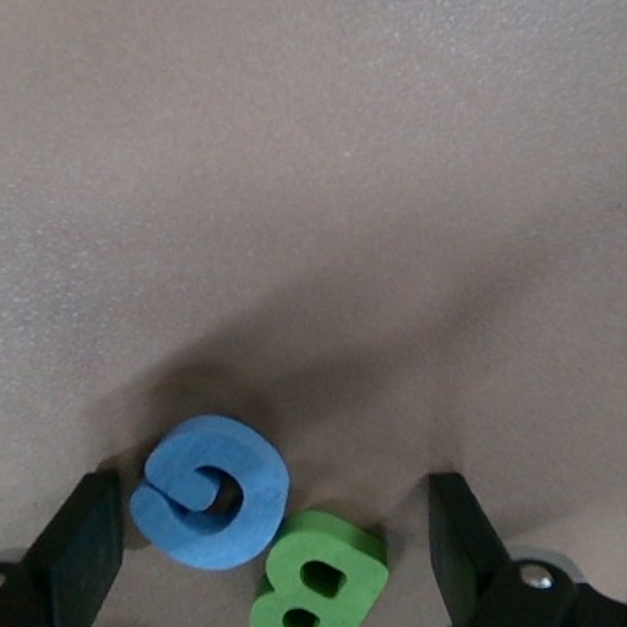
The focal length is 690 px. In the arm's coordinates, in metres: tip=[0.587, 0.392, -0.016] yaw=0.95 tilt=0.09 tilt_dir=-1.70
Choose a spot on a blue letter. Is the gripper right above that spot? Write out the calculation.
Blue letter: at (209, 491)
Spot straight below the gripper: (273, 495)
Gap right in the picture ≈ -0.011 m
Gap up in the picture ≈ 0.010 m
Picture right, in the arm's axes = (cos(yaw), sin(yaw)) = (cos(0.95), sin(0.95)) = (0.582, 0.813)
Picture up, in the arm's axes = (-sin(yaw), cos(yaw)) = (-0.813, 0.582)
Move = gap right × picture right + gap up × picture up = -0.011 × (0.582, 0.813) + 0.010 × (-0.813, 0.582) = (-0.015, -0.003) m
Target = tip + move = (0.587, 0.392) + (-0.015, -0.003) = (0.572, 0.389) m
Length of the move = √((-0.015)² + (-0.003)²) = 0.015 m
Lined up (within 0.02 m)? 0.015 < 0.02, so yes
